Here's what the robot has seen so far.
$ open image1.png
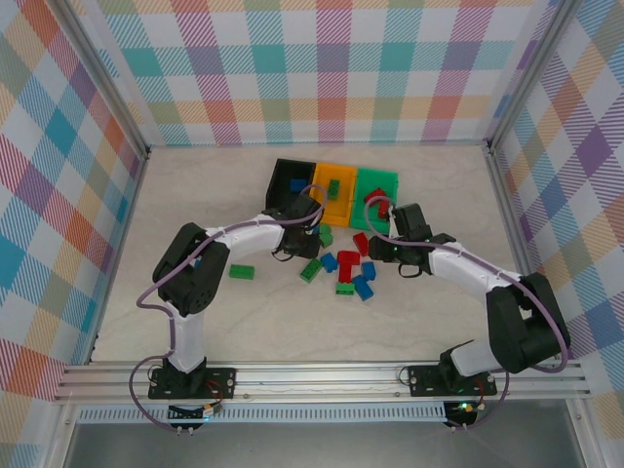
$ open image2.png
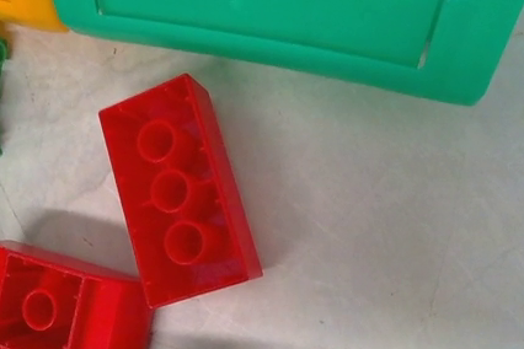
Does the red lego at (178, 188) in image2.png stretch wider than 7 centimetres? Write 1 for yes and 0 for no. 0
